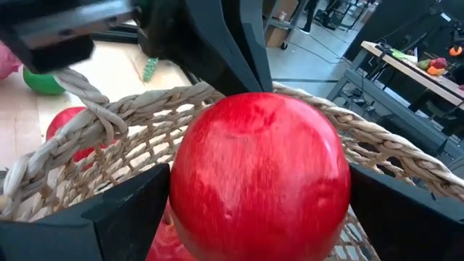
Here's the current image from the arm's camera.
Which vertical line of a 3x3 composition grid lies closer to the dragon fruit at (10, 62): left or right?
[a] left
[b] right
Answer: a
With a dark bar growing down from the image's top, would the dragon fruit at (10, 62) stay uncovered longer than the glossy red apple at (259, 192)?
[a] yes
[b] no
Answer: b
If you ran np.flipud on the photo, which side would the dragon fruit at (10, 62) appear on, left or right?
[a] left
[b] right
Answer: a
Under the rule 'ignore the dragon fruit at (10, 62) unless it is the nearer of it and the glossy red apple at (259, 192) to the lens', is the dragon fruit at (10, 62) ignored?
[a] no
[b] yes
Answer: b
